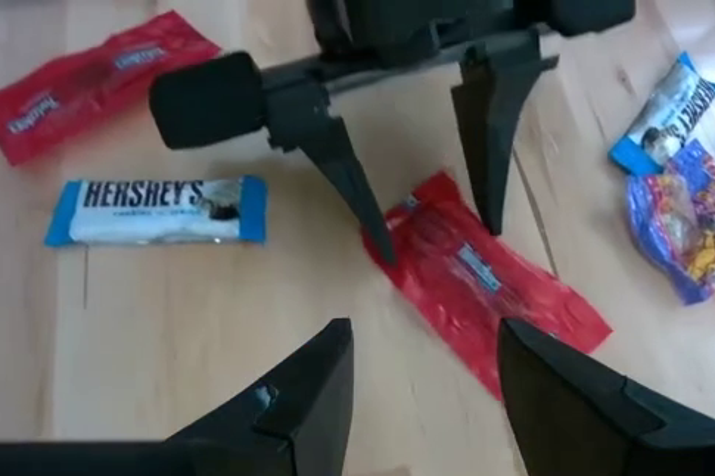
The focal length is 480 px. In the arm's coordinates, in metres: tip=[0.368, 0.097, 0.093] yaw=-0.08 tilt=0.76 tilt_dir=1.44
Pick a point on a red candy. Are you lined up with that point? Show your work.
Red candy: at (95, 80)
Where the gripper would land if lowered straight down: (406, 397)
Error right in the image ≈ -0.152 m
Error up in the image ≈ 0.146 m
Image right, in the arm's axes = (cos(yaw), sin(yaw)) = (cos(-0.08), sin(-0.08)) = (0.997, -0.080)
Image up, in the arm's axes = (-sin(yaw), cos(yaw)) = (0.080, 0.997)
Move = error right · image right + error up · image up = -0.152 · (0.997, -0.080) + 0.146 · (0.080, 0.997) = (-0.140, 0.158) m
New position = tip + move = (0.368, 0.097) + (-0.140, 0.158) = (0.228, 0.255) m
Length of the move = √((-0.140)² + 0.158²) = 0.211 m
Lined up (within 0.02 m)? 0.211 ≥ 0.02, so no
